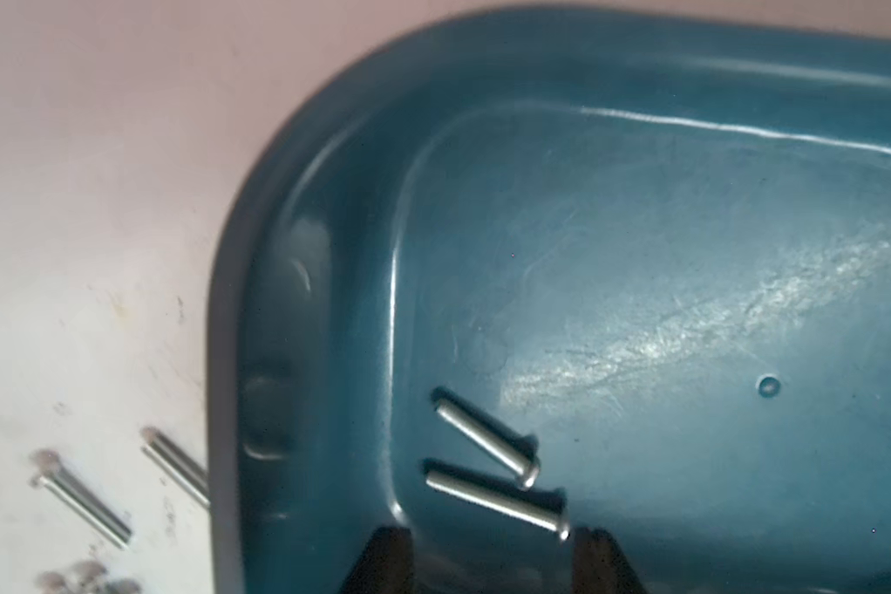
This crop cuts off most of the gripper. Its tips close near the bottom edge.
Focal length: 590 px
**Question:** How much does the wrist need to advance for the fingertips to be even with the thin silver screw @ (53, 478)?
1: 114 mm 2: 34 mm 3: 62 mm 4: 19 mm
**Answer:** 3

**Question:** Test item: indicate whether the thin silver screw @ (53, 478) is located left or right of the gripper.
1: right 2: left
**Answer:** 2

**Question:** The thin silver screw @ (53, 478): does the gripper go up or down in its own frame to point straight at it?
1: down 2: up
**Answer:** 1

